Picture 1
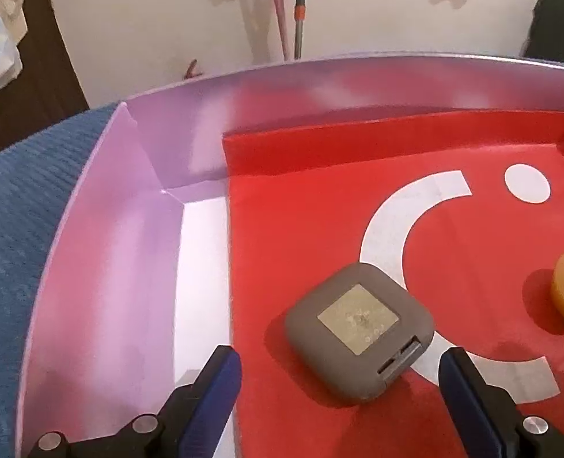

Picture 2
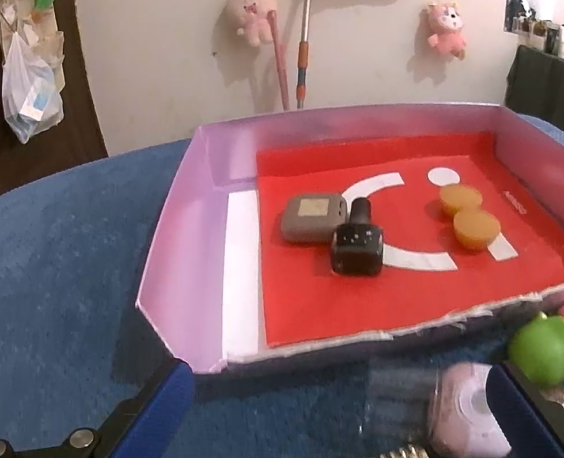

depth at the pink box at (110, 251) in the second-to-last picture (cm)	14.5
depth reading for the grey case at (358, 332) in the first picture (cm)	12.4
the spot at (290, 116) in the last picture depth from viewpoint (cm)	32.2
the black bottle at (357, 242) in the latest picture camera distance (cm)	23.0
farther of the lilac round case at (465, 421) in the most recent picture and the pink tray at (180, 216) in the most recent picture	pink tray
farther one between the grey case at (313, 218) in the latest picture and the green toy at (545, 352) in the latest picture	grey case
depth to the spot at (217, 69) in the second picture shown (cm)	128.0
